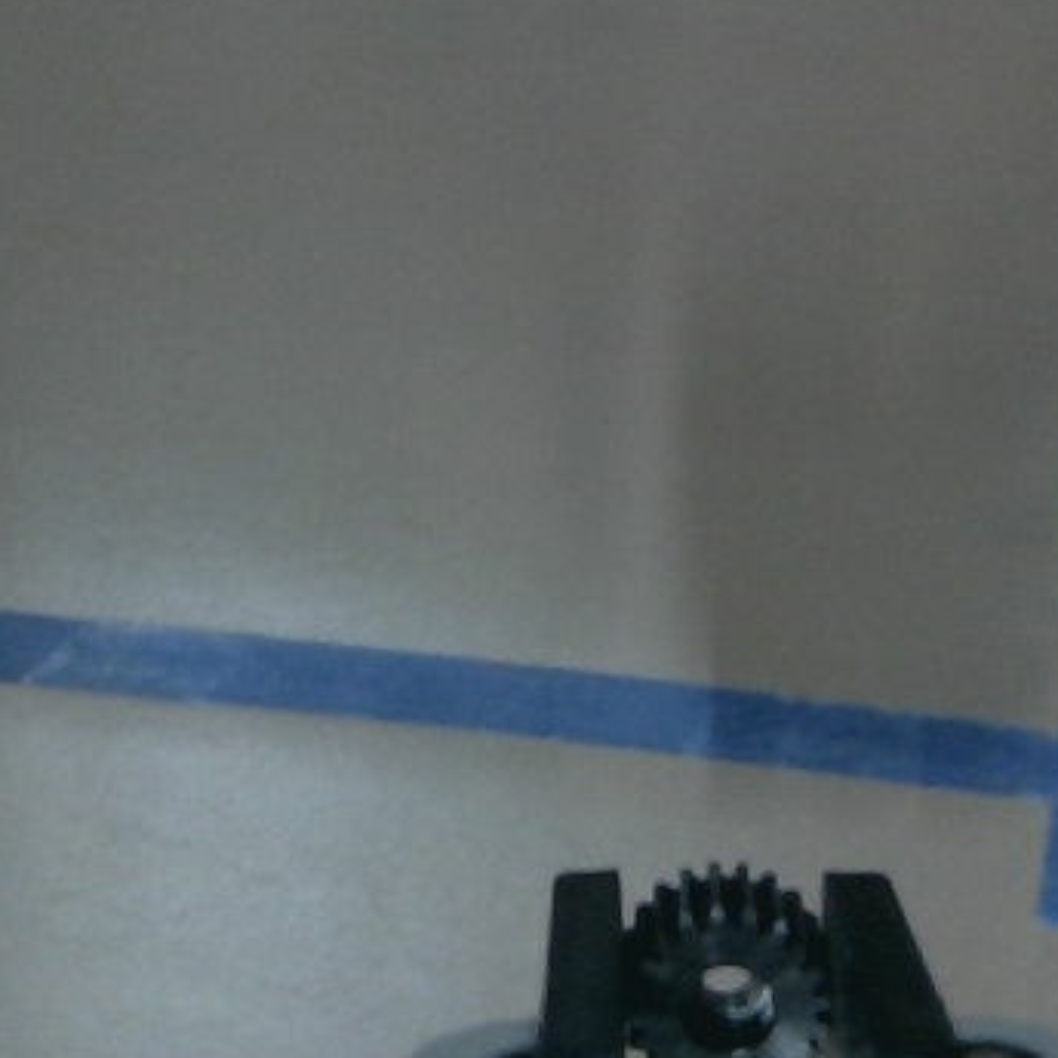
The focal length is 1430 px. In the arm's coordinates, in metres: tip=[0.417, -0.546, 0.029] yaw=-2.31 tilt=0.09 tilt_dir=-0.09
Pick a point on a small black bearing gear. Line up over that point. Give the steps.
Small black bearing gear: at (727, 979)
Spot straight below the gripper: (720, 964)
Error right in the picture: about 0.001 m
Error up in the picture: about 0.005 m
Picture right, in the arm's axes = (cos(yaw), sin(yaw)) = (cos(-2.31), sin(-2.31)) = (-0.674, -0.739)
Picture up, in the arm's axes = (-sin(yaw), cos(yaw)) = (0.739, -0.674)
Move = error right * picture right + error up * picture up = 0.001 * (-0.674, -0.739) + 0.005 * (0.739, -0.674) = (0.003, -0.004) m
New position = tip + move = (0.417, -0.546) + (0.003, -0.004) = (0.420, -0.550) m
Distance to move = sqrt(0.003^2 + (-0.004)^2) = 0.005 m
Lined up already (within 0.02 m)? 0.005 < 0.02, so yes
